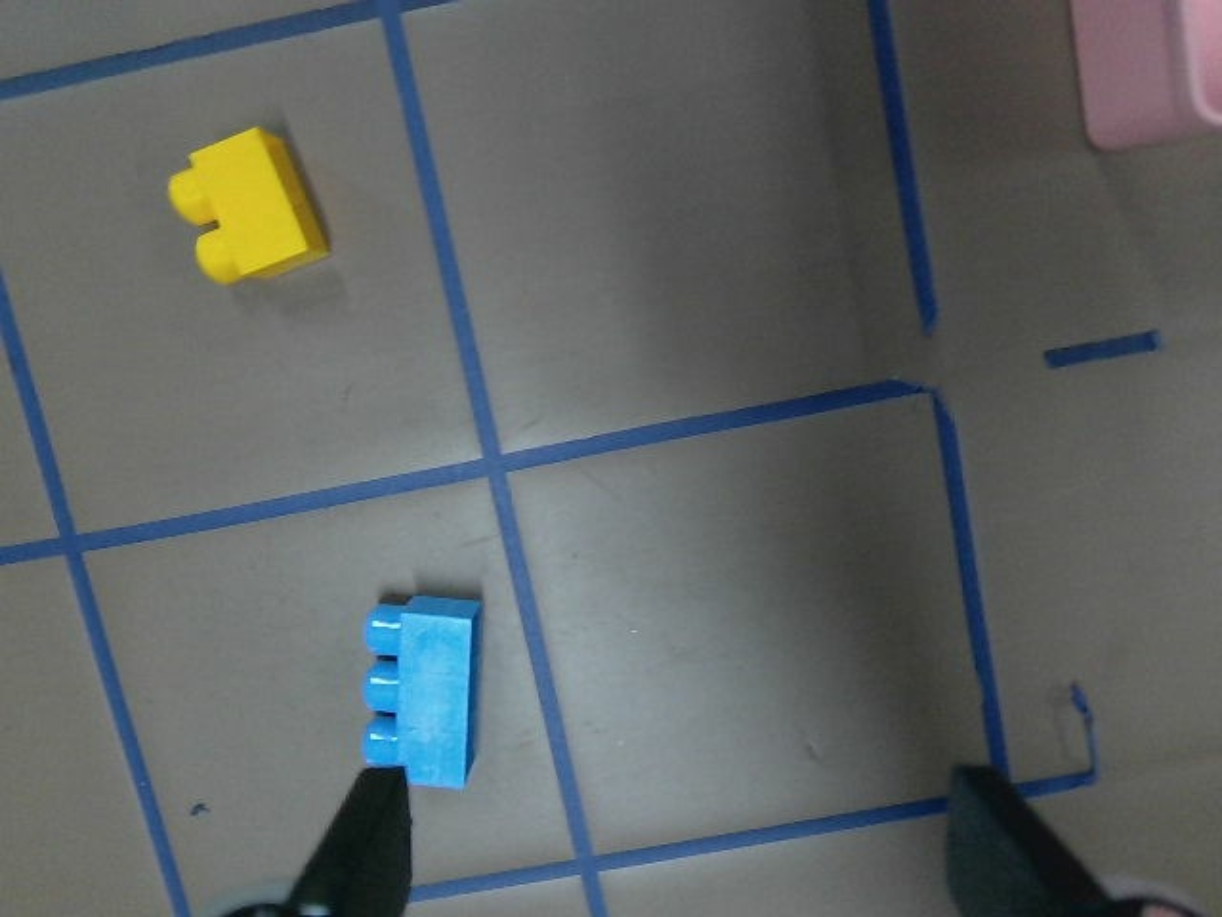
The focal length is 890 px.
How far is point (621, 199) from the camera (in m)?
0.46
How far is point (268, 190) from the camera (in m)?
0.43
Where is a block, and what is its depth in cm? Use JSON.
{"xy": [239, 186], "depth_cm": 42.8}
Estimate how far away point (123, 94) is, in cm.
45.3
